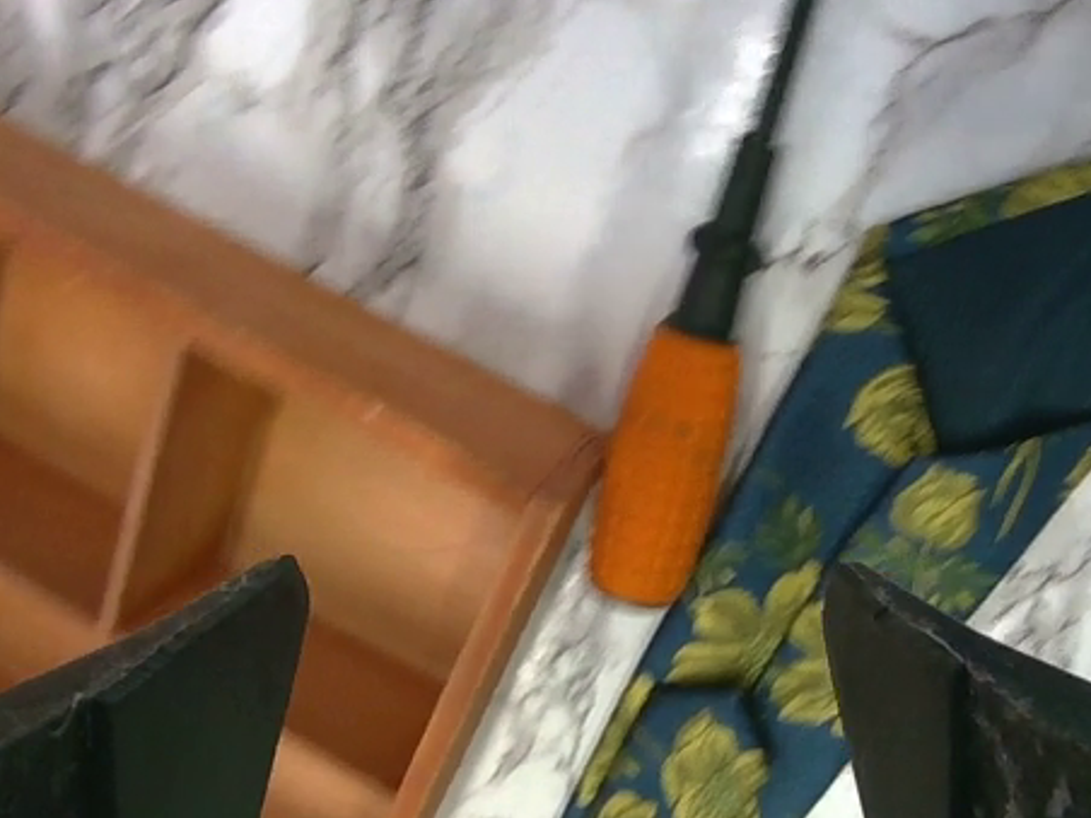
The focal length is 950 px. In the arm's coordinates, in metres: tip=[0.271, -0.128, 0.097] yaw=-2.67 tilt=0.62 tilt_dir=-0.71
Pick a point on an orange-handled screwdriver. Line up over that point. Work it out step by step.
Orange-handled screwdriver: pixel (667, 454)
Where the gripper would land: (644, 473)
Offset right in the image ≈ 0.005 m
Offset up in the image ≈ 0.004 m
Image right, in the arm's axes = (cos(yaw), sin(yaw)) = (cos(-2.67), sin(-2.67)) = (-0.891, -0.454)
Image up, in the arm's axes = (-sin(yaw), cos(yaw)) = (0.454, -0.891)
Move = offset right × image right + offset up × image up = 0.005 × (-0.891, -0.454) + 0.004 × (0.454, -0.891) = (-0.003, -0.006) m
Goal = tip + move = (0.271, -0.128) + (-0.003, -0.006) = (0.268, -0.134) m
Length of the move = √((-0.003)² + (-0.006)²) = 0.007 m
Lined up before the move (within 0.02 m)? 0.007 < 0.02, so yes
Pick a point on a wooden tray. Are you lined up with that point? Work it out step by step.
Wooden tray: pixel (92, 409)
Where the gripper would land: (644, 473)
Offset right in the image ≈ -0.161 m
Offset up in the image ≈ 0.002 m
Image right, in the arm's axes = (cos(yaw), sin(yaw)) = (cos(-2.67), sin(-2.67)) = (-0.891, -0.454)
Image up, in the arm's axes = (-sin(yaw), cos(yaw)) = (0.454, -0.891)
Move = offset right × image right + offset up × image up = -0.161 × (-0.891, -0.454) + 0.002 × (0.454, -0.891) = (0.144, 0.071) m
Goal = tip + move = (0.271, -0.128) + (0.144, 0.071) = (0.415, -0.057) m
Length of the move = √(0.144² + 0.071²) = 0.161 m
Lined up (within 0.02 m)? 0.161 ≥ 0.02, so no
